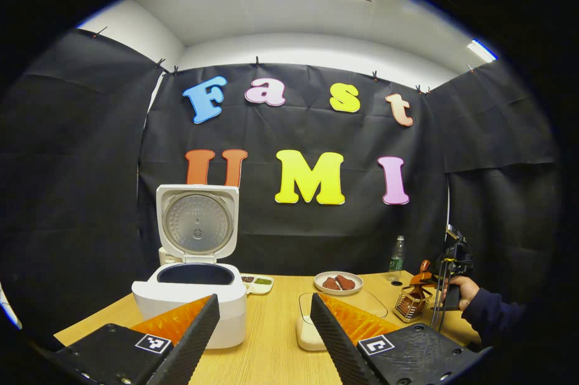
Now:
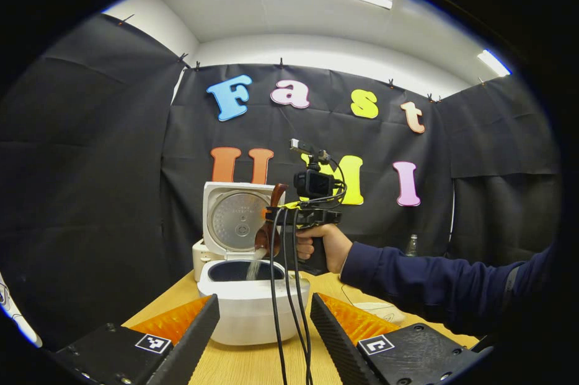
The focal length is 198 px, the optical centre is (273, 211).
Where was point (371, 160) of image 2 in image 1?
[353, 156]
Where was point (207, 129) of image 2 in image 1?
[183, 132]
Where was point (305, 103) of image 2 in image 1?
[281, 100]
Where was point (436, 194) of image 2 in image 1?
[428, 191]
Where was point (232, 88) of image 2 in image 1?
[207, 90]
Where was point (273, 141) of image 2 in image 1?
[248, 141]
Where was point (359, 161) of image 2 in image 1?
[340, 158]
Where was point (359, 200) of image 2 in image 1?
[340, 200]
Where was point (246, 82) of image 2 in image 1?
[221, 83]
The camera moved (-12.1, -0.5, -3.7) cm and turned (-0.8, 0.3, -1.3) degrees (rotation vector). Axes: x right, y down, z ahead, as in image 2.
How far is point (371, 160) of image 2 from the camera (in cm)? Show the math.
Same point in image 1: (353, 156)
Lens distortion: too large to triangulate
Depth by eye ≈ 90.7 cm
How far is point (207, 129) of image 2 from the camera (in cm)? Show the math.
Same point in image 1: (183, 132)
Lens distortion: too large to triangulate
Depth by eye ≈ 88.3 cm
